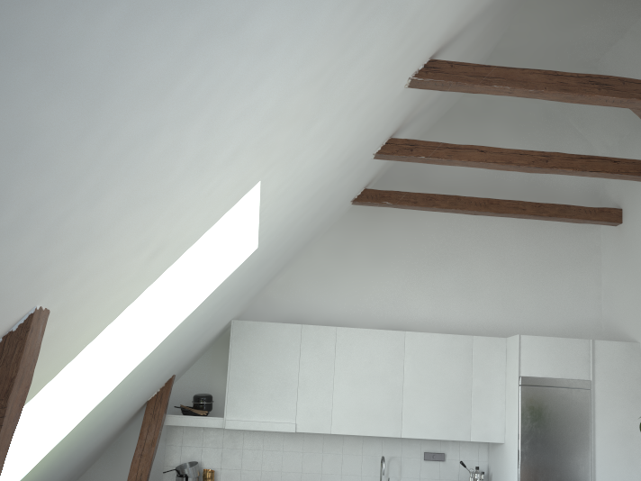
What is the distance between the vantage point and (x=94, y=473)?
22.5ft

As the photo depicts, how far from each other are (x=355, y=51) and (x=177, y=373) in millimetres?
4238

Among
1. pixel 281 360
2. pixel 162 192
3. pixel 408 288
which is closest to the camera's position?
pixel 162 192

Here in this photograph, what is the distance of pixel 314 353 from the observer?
6.78m

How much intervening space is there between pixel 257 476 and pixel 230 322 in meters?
1.38

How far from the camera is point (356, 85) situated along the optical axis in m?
3.57

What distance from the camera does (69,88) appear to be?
1534 millimetres

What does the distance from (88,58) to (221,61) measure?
59 cm

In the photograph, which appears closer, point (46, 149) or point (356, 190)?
point (46, 149)

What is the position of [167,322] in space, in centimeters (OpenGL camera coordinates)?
(-91, -49, -474)

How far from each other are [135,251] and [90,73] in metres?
1.28

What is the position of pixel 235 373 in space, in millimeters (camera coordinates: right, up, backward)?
(-715, -1117, -6690)

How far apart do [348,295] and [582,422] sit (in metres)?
2.31

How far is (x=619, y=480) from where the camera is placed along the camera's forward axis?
21.3 feet

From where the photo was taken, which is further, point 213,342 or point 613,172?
point 213,342

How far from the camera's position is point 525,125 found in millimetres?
7893

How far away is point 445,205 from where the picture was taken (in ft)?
23.6

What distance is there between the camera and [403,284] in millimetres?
7448

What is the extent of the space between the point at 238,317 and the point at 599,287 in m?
3.45

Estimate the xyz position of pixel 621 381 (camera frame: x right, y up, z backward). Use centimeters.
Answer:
(254, -119, -667)

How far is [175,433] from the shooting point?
6985 millimetres

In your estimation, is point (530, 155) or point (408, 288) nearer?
point (530, 155)

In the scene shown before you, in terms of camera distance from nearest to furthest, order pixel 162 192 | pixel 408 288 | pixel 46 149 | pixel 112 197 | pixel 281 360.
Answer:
1. pixel 46 149
2. pixel 112 197
3. pixel 162 192
4. pixel 281 360
5. pixel 408 288
